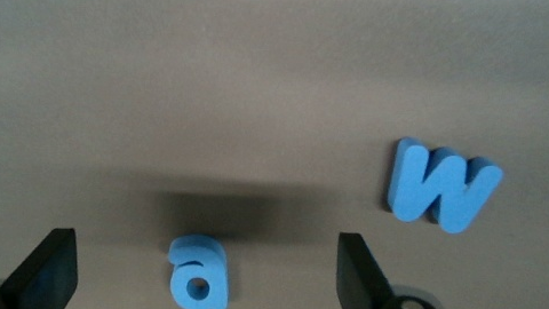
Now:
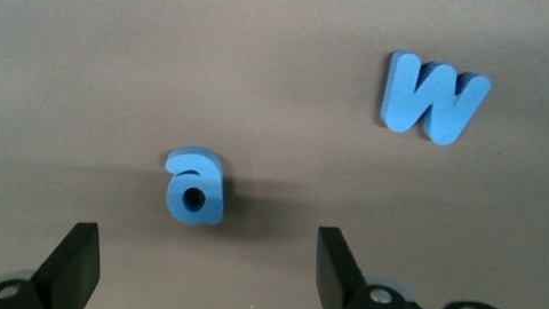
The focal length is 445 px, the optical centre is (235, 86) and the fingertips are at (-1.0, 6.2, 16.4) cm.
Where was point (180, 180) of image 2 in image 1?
[183, 271]
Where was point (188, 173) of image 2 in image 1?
[191, 263]
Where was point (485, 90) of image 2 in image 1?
[496, 180]
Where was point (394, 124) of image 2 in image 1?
[401, 213]
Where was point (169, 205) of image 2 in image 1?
[173, 293]
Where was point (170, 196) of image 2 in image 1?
[174, 285]
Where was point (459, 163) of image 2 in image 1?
[470, 250]
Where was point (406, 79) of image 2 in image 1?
[414, 170]
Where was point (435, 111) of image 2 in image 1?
[444, 200]
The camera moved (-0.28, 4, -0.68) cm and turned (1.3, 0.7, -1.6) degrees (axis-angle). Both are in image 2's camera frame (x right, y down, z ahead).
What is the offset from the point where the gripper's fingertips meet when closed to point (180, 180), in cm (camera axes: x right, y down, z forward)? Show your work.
Match in image 1: (183, 271)
Lens distortion: small
Corrected for the turn = (183, 271) rotated by (-1.3, -0.7, 1.6) degrees = (172, 282)
Disparity in y = 282 - 180 = 102 px
Pixels from centre = 282 - 86 = 196 px
Depth = (focal length · move down - pixels from centre · move ahead) / disparity = (445 · 4 - 196 · (-0.68)) / 102 = (1780 - (-133.28)) / 102 = 1913.28 / 102 = 18.8 cm
Right of the camera = (x - centre x) · depth / focal length = (180 - 235) · 18.8 / 445 = -2.3 cm
Down from the camera = (y - centre y) · depth / focal length = (180 - 86) · 18.8 / 445 = 4.0 cm
From the fingertips = (right, down, depth) - fingertips = (-2.3, 4.0, 18.8) - (-1.0, 6.2, 16.4) = (-1.3, -2.2, 2.4) cm
Between the fingers? no
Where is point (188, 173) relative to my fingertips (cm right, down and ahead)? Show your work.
Match in image 1: (191, 263)
Lens distortion: small
Corrected for the turn = (191, 263) rotated by (-1.3, -0.7, 1.6) degrees = (180, 274)
Disparity in y = 274 - 173 = 101 px
Pixels from centre = 274 - 86 = 188 px
Depth = (focal length · move down - pixels from centre · move ahead) / disparity = (445 · 4 - 188 · (-0.68)) / 101 = (1780 - (-127.84)) / 101 = 1907.84 / 101 = 18.9 cm
Right of the camera = (x - centre x) · depth / focal length = (188 - 235) · 18.9 / 445 = -2.0 cm
Down from the camera = (y - centre y) · depth / focal length = (173 - 86) · 18.9 / 445 = 3.7 cm
From the fingertips = (right, down, depth) - fingertips = (-2.0, 3.7, 18.9) - (-1.0, 6.2, 16.4) = (-1.0, -2.5, 2.5) cm
Between the fingers? no
